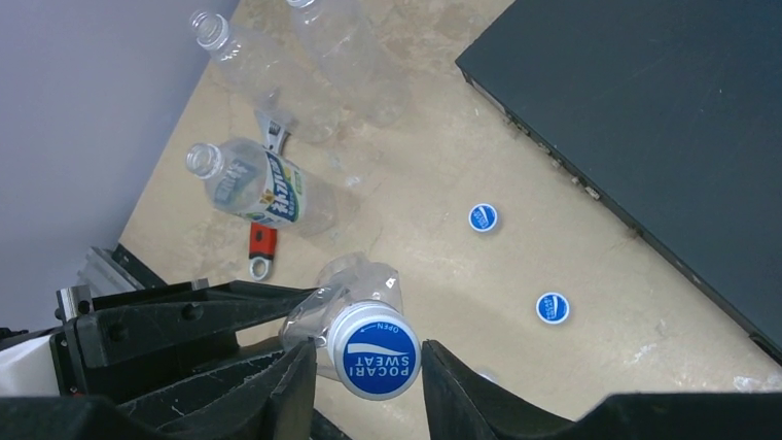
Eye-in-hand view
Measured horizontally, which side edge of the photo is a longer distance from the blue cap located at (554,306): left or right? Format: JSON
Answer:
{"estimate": "left"}
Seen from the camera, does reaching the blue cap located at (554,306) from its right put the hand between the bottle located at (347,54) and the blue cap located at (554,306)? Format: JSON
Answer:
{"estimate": "no"}
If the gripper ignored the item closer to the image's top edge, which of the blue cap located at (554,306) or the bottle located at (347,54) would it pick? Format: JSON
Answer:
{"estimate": "the blue cap"}
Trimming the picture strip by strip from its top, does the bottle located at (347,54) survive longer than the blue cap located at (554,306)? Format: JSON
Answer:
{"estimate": "no"}
